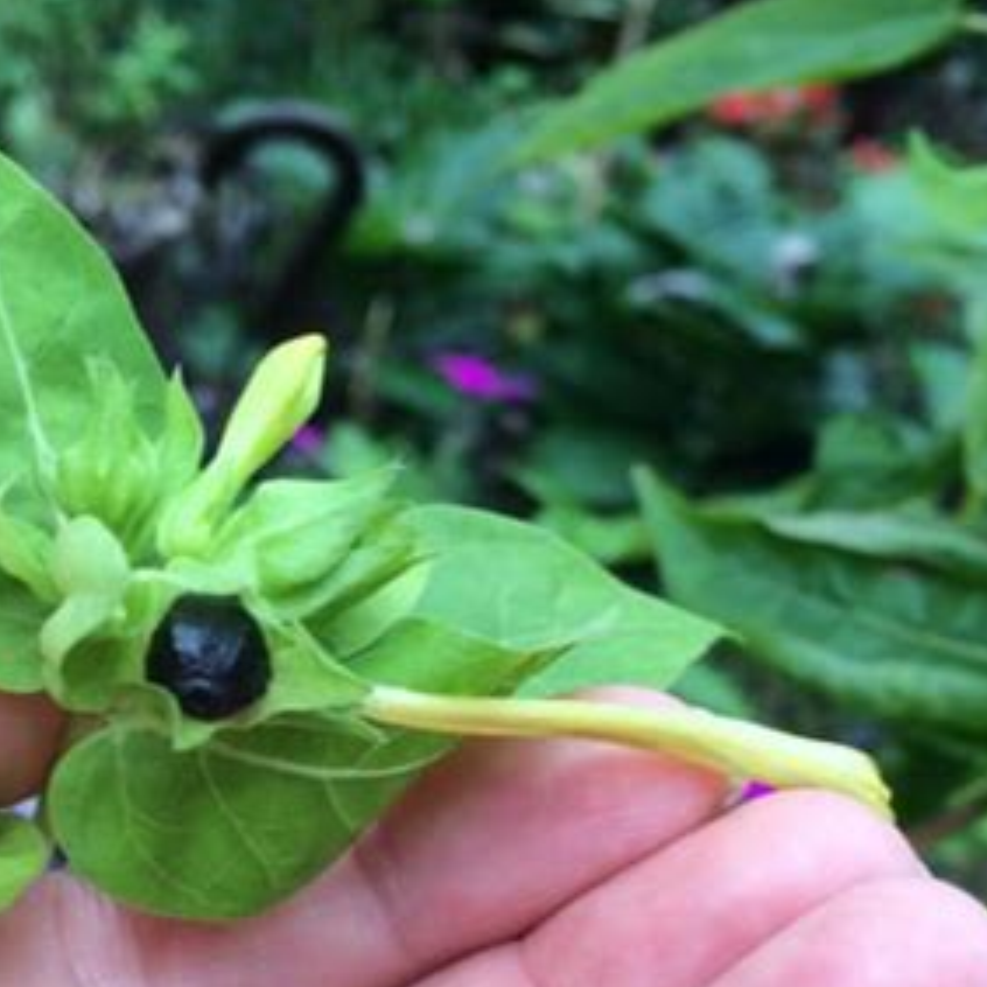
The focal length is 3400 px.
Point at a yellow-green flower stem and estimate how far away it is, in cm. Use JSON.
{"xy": [642, 729], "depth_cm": 25.9}
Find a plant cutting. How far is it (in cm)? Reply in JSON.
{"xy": [190, 607], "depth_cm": 24.2}
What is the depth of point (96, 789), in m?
0.255
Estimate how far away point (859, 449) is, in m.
0.341
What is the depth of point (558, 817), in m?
0.267
